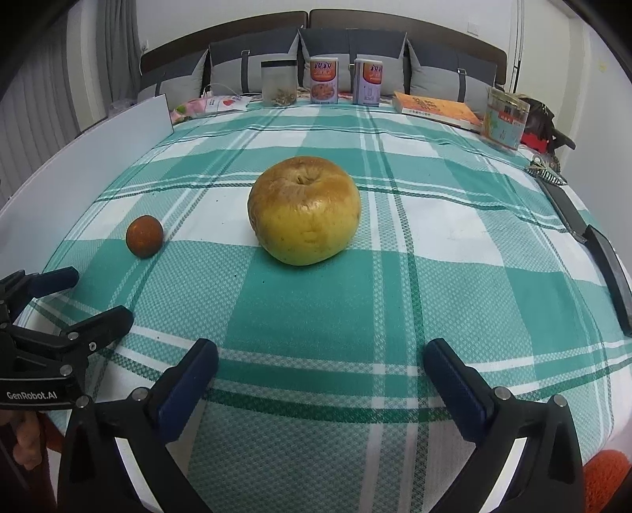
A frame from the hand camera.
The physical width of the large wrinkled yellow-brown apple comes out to two inches.
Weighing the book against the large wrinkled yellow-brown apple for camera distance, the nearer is the large wrinkled yellow-brown apple.
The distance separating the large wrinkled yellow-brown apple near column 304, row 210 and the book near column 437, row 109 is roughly twenty-one inches.
